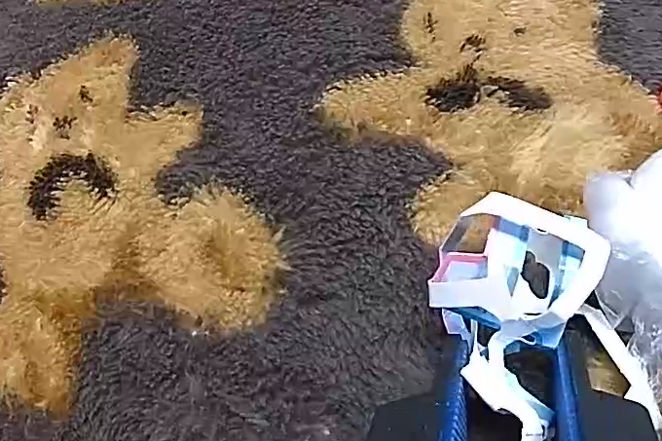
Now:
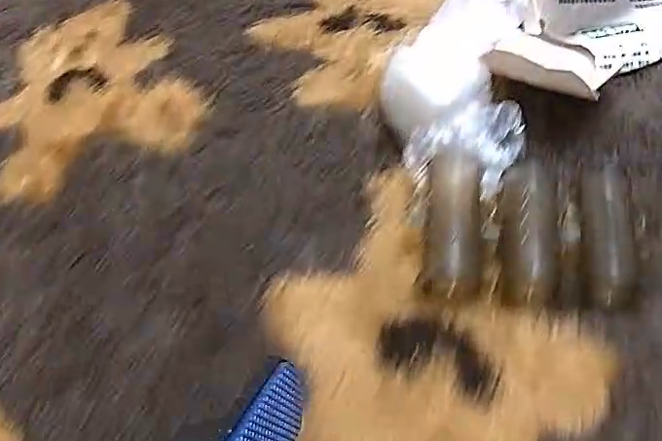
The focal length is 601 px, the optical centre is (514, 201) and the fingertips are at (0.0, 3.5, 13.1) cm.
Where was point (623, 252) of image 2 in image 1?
out of view
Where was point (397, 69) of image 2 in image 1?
[623, 229]
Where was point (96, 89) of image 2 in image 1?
[101, 195]
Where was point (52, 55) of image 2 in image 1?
[31, 127]
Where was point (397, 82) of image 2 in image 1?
[634, 257]
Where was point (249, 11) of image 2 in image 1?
[313, 66]
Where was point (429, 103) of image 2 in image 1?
out of view
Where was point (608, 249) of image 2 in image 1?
out of view
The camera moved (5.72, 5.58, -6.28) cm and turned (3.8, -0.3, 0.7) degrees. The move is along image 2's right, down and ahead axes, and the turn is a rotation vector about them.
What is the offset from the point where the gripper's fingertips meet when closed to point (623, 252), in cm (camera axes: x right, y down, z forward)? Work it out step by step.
Match in image 1: out of view, so can't triangulate
Depth ≈ 16.9 cm
Right of the camera = (x - centre x) * depth / focal length = (623 - 514) * 16.9 / 601 = 3.1 cm
Down from the camera = (y - centre y) * depth / focal length = (252 - 201) * 16.9 / 601 = 1.4 cm
From the fingertips = (right, down, depth) - fingertips = (3.1, 1.4, 16.9) - (0.0, 3.5, 13.1) = (3.1, -2.1, 3.8) cm
Between the fingers? no
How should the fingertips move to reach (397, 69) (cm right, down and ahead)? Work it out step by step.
Match in image 1: (623, 229)
Lens distortion: small
Without the rotation = (623, 229) rotated by (-3.8, 0.3, -0.7) degrees = (627, 268)
Shift in x = 627 - 397 = 230 px
Pixels from centre = 627 - 514 = 113 px
Depth = (focal length * move right - pixels from centre * move ahead) / shift = (601 * 5.72 - 113 * (-6.28)) / 230 = (3437.72 - (-709.64)) / 230 = 4147.36 / 230 = 18.0 cm
Right of the camera ≈ -3.6 cm
Down from the camera ≈ -4.1 cm
From the fingertips = (right, down, depth) - fingertips = (-3.6, -4.1, 18.0) - (0.0, 3.5, 13.1) = (-3.6, -7.6, 4.9) cm
Between the fingers? no
